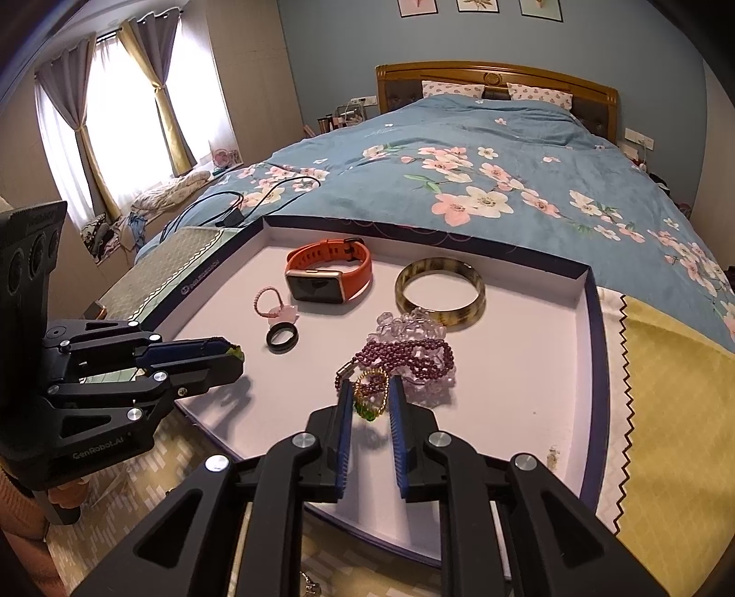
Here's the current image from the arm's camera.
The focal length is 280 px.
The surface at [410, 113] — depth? 51.8 inches
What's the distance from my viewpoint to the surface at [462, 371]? 5.8 inches
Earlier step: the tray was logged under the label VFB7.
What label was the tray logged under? Label VFB7
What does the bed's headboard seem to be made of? It seems to be made mostly of brown wood.
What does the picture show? Black grippers are at a shallow white tray holding a watch, a bangle, beads and rings, with a bed behind it in a bedroom.
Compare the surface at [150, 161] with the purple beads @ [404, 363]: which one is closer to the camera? the purple beads @ [404, 363]
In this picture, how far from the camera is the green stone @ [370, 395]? 5.2 inches
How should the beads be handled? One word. Gently
